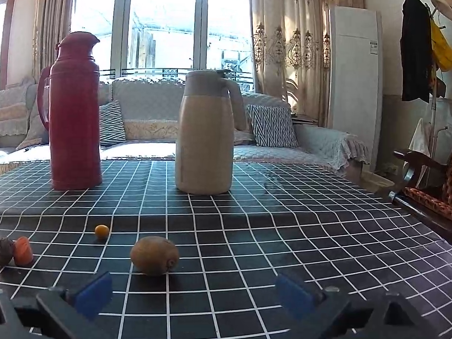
<question>How far is the loose kiwi at <154, 255> from the cream jug at <205, 133>, in inches? Reply in plain English.</question>
<answer>approx 12.3 in</answer>
<question>How much is the width of the loose kiwi at <154, 255>, in inches? Reply in plain English.</question>
<answer>About 2.3 in across.</answer>
<question>Which object, the red thermos at <75, 112> or the loose kiwi at <154, 255>, has more distance to the camera? Reply in plain English.</question>
<answer>That's the red thermos.</answer>
<question>depth of the cream jug at <205, 133>
(in inches) Reply in plain English.</question>
<answer>The cream jug at <205, 133> sits about 21.2 in away.</answer>
